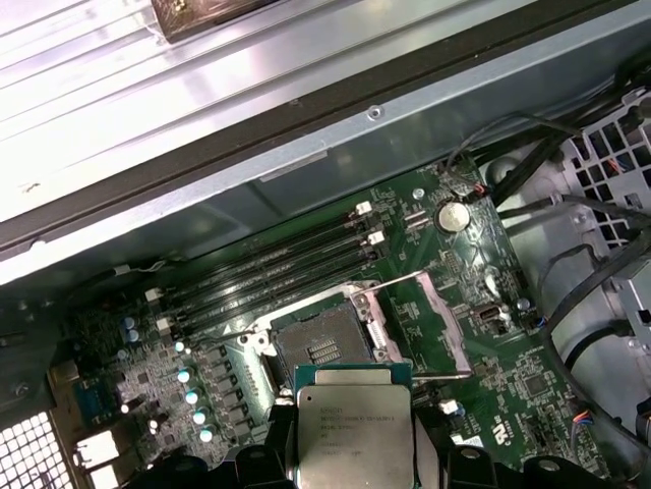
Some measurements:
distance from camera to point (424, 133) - 0.181 m
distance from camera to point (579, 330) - 0.276 m
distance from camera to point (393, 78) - 0.125 m
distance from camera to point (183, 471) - 0.098 m
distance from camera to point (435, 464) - 0.113 m
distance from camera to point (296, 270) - 0.271 m
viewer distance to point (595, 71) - 0.206 m
